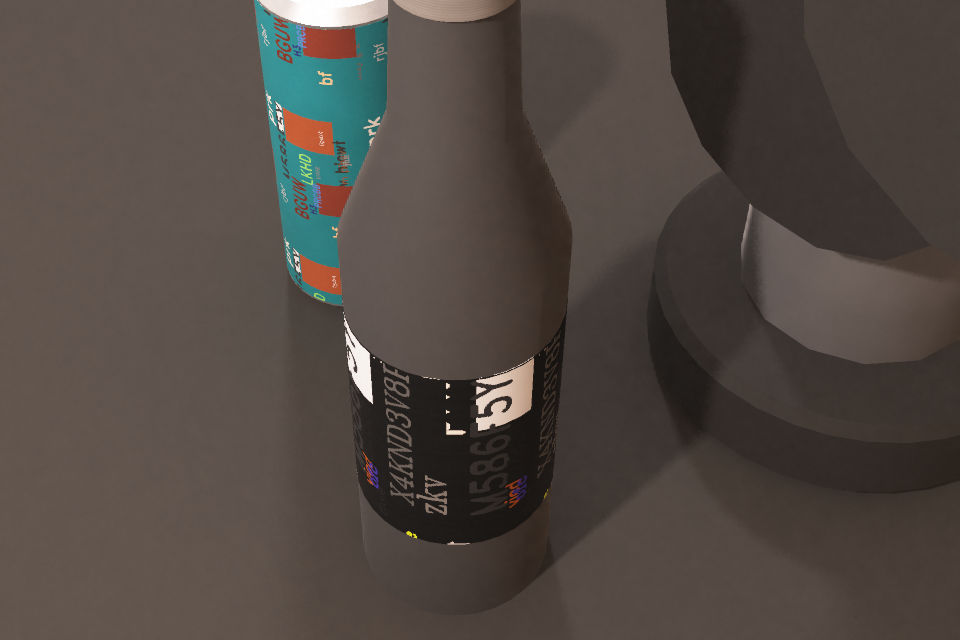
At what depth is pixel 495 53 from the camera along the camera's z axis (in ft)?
1.021

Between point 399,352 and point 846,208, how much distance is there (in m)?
0.137

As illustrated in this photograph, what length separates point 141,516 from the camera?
47.4 centimetres

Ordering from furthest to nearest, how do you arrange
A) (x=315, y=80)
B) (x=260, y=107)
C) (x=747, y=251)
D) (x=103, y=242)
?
(x=260, y=107) > (x=103, y=242) > (x=747, y=251) > (x=315, y=80)

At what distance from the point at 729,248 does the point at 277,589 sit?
196mm

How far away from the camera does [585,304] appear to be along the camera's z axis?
53.9 cm

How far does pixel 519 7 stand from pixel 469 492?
14.6cm

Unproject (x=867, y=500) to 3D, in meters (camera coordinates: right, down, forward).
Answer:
(0.129, 0.060, 0.481)

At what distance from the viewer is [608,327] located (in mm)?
532

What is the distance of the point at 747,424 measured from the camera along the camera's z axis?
47.6 cm

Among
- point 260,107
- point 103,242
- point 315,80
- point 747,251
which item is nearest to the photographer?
point 315,80

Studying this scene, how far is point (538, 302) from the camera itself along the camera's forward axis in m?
0.356

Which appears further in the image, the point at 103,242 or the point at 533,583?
the point at 103,242

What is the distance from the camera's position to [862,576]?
1.514ft

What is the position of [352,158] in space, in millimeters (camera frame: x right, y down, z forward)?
(-42, -53, 478)

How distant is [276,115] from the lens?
1.566ft

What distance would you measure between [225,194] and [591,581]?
8.85 inches

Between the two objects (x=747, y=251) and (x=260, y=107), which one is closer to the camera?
(x=747, y=251)

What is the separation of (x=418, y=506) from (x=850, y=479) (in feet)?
0.504

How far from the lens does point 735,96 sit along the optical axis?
1.365 ft

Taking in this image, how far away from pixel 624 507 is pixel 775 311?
8.3 centimetres

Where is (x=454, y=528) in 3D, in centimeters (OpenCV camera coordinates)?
(-0.7, 6.0, 41.4)
